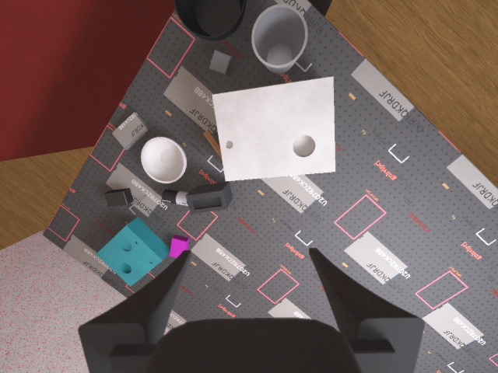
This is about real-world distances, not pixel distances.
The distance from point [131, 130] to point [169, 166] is 9.4 cm.
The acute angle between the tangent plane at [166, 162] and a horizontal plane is 1°.
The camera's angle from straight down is 18°.
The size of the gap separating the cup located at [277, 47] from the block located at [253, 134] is 1.8 cm.
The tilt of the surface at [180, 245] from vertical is 88°.
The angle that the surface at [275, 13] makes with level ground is 84°.
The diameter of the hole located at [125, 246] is 2.6 cm.
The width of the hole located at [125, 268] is 2.7 cm.
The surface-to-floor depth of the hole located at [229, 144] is 0.7 cm.
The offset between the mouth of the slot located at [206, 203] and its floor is 0.8 cm.
